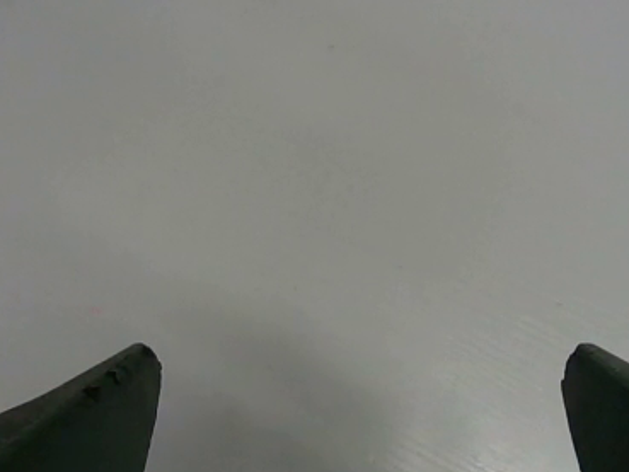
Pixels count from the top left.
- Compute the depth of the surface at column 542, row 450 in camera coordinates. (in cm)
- It's roughly 28.9 cm from the lens.
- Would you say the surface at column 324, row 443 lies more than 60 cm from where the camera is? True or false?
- False
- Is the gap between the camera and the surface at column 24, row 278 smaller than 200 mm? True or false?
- False
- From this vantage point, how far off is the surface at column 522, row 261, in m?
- 0.316 m, roughly.
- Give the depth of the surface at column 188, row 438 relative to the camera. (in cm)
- 30.3 cm, roughly.
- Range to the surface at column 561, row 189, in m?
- Depth: 0.325 m.
